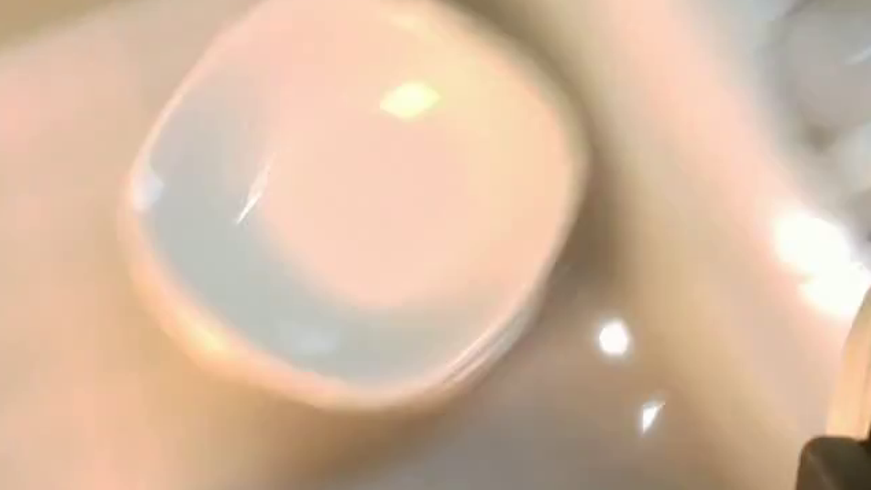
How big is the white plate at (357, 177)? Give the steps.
Physical span ≈ 12.9 cm
Opposite edges: (263, 386), (440, 4)
Apparent span = √((440 - 263)² + (386 - 4)²) = 421 px
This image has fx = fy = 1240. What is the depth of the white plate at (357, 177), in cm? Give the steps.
Distance = focal length × physical span / apparent span = 1240 × 12.9 / 421 = 38.0 cm
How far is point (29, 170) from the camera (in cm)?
46.7
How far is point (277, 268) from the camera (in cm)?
37.4
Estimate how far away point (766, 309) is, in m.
0.337
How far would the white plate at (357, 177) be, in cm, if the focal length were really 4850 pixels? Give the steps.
Distance = focal length × physical span / apparent span = 4850 × 12.9 / 421 = 148.6 cm
